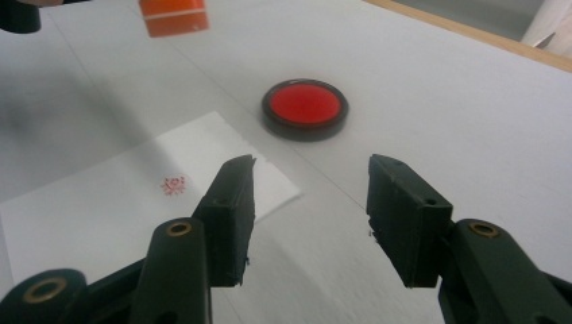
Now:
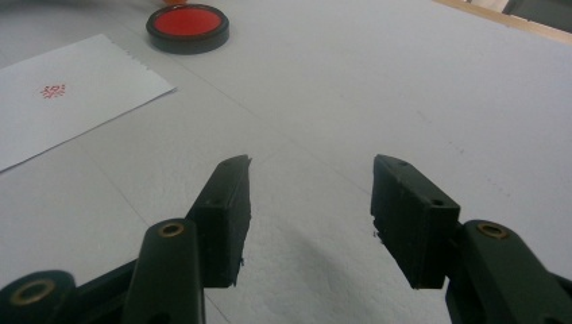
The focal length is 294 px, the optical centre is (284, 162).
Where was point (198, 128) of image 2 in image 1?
[336, 256]
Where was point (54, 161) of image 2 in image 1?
hidden
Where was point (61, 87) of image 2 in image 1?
[180, 180]
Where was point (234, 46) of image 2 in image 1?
[354, 133]
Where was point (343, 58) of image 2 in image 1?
[484, 156]
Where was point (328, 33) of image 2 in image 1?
[457, 117]
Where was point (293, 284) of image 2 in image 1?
out of view
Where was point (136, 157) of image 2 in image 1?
[271, 294]
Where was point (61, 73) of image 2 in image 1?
[179, 161]
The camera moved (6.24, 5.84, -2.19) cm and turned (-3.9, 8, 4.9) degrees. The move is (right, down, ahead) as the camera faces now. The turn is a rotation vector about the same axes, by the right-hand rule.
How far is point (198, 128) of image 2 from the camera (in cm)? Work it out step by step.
Same point in image 1: (336, 256)
Lens distortion: small
With the camera's turn undone = (336, 256) rotated by (3.9, -8, -4.9) degrees = (301, 230)
Disparity in x = 301 - 198 = 103 px
Pixels from centre = 301 - 284 = 17 px
Depth = (focal length · move right - pixels from centre · move ahead) / disparity = (294 · 6.24 - 17 · (-2.19)) / 103 = (1834.56 - (-37.23)) / 103 = 1871.79 / 103 = 18.2 cm
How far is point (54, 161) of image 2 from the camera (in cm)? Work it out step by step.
Same point in image 1: hidden, so can't triangulate
Depth by eye ≈ 16.0 cm
